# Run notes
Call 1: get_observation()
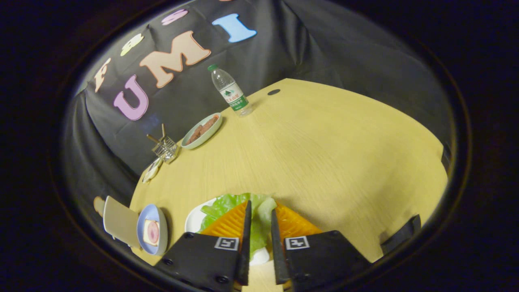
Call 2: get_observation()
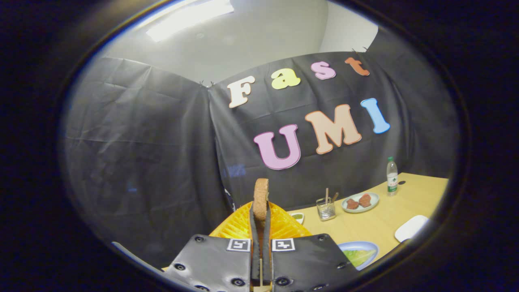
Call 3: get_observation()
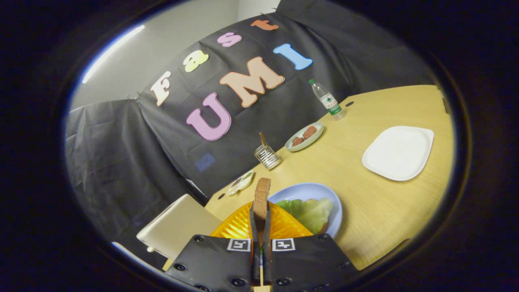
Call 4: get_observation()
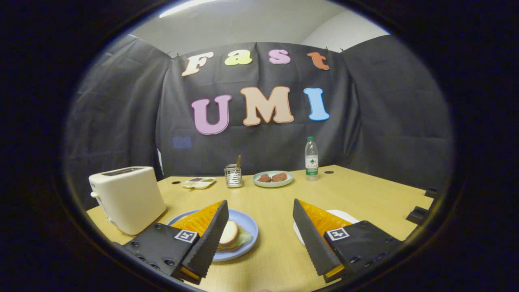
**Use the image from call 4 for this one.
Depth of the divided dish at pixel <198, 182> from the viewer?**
Estimated at 617 mm.

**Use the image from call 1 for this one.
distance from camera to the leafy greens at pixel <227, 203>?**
168 mm.

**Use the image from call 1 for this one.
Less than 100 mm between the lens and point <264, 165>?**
no

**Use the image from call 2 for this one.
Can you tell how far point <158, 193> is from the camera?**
About 481 mm from the camera.

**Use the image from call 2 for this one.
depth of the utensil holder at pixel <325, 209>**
511 mm from the camera.

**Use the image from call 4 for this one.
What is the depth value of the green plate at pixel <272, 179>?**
Estimated at 646 mm.

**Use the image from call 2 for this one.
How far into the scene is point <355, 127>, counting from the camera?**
It's 766 mm away.

